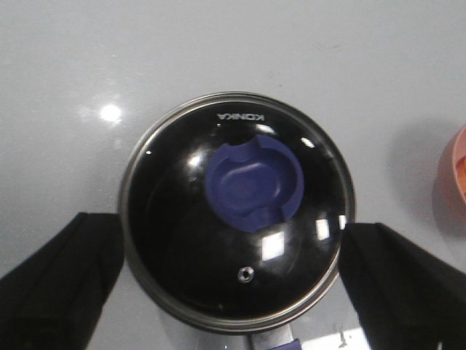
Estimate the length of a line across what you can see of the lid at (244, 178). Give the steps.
Real size ≈ 17.5 cm
Edge pixels: (200, 327), (269, 98)
Apparent size = √((269 - 200)² + (327 - 98)²) = 239 px
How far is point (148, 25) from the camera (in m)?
0.403
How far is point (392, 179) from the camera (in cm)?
37.9
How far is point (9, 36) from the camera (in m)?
0.376
